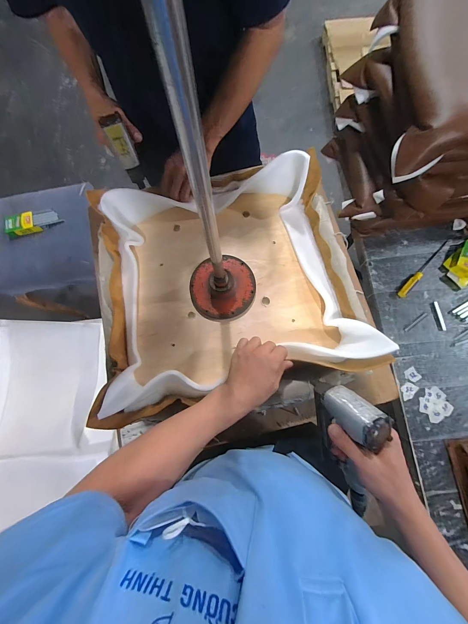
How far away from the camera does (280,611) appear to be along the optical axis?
0.164 meters

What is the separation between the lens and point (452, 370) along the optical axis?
0.842m

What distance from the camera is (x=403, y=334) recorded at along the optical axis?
87.6 cm

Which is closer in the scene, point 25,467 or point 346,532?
point 346,532

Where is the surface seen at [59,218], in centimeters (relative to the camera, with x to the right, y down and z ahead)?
(-73.7, -39.6, 106.6)

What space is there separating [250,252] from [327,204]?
0.825 feet

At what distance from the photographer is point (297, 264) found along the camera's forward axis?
0.583 m

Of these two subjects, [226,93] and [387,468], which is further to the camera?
[226,93]

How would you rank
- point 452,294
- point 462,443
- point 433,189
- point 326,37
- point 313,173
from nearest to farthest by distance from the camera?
point 313,173 → point 433,189 → point 462,443 → point 452,294 → point 326,37

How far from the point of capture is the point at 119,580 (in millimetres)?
166

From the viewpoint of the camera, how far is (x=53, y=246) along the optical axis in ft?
3.579

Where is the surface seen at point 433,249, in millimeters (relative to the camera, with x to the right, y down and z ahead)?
(743, -232, 937)

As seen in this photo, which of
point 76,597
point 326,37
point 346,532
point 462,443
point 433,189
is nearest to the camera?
point 76,597

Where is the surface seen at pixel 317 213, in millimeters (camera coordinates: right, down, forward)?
(189, -222, 567)

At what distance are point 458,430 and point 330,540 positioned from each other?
2.797 feet

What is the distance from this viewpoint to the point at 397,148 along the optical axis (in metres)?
0.573

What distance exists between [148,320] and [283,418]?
0.368 metres

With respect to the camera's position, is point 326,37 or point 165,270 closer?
point 165,270

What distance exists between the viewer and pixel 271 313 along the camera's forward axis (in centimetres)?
56.2

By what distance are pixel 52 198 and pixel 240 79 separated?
0.952 meters

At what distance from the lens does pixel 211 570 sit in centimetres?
17.7

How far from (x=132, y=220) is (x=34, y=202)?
779mm

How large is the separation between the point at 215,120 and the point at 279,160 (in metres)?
0.150
